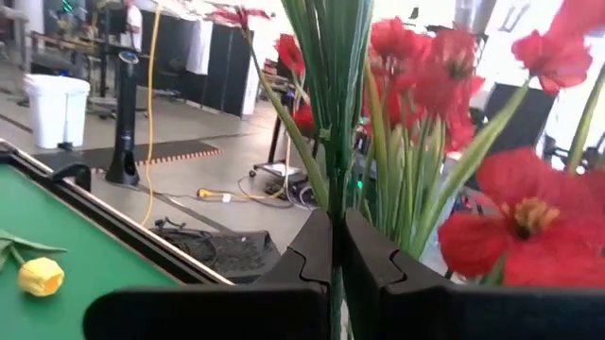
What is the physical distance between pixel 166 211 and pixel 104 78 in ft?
11.06

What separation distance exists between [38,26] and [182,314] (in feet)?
20.10

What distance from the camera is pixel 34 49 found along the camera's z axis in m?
4.41

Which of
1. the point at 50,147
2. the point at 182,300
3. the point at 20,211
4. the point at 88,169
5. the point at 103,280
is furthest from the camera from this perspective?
the point at 50,147

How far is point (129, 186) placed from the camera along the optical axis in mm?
2748

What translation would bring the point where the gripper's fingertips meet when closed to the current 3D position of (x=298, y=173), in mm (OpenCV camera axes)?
(-101, 1, 3641)

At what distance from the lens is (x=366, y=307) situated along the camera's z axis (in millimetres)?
70

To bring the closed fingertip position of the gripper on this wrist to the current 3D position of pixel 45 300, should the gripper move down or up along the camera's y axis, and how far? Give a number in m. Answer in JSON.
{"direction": "down", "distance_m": 0.125}

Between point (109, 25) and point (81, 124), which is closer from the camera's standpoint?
point (81, 124)

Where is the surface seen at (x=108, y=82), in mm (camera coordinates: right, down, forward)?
(-3035, -1370, 4670)

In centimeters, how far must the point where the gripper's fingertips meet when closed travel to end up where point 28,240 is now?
50.6

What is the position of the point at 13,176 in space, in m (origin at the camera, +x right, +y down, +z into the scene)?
(-0.546, 0.008, 0.567)

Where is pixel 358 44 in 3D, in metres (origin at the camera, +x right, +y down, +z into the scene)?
(0.016, -0.039, 0.094)

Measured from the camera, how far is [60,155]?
300.4cm

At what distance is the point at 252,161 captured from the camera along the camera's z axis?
13.967ft

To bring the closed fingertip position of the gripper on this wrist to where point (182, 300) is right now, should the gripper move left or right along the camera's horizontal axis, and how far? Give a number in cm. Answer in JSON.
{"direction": "left", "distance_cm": 2.5}

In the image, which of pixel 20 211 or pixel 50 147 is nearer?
pixel 20 211

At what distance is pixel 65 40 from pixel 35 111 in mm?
2189

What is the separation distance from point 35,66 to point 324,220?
612.1cm

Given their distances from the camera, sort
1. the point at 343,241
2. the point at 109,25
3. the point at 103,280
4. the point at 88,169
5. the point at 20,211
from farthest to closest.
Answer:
the point at 109,25, the point at 88,169, the point at 20,211, the point at 103,280, the point at 343,241

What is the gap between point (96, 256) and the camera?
1.386 feet

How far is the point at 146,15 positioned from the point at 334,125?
5.47 metres

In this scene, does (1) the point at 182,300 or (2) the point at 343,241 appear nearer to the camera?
(1) the point at 182,300

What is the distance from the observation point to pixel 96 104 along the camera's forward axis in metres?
4.53

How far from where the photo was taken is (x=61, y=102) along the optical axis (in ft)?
10.01

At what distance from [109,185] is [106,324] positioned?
314.4 centimetres

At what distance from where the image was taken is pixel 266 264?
3.121ft
